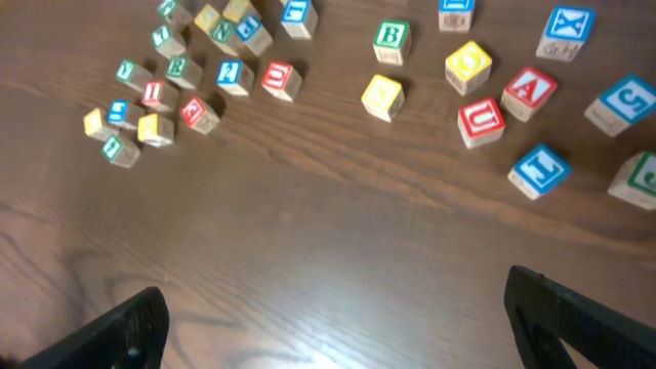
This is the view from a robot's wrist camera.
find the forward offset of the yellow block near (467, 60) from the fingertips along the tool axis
approximately 9.7 inches
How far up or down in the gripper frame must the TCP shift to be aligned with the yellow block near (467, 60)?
1.9 inches up
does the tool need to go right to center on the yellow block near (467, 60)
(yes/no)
yes
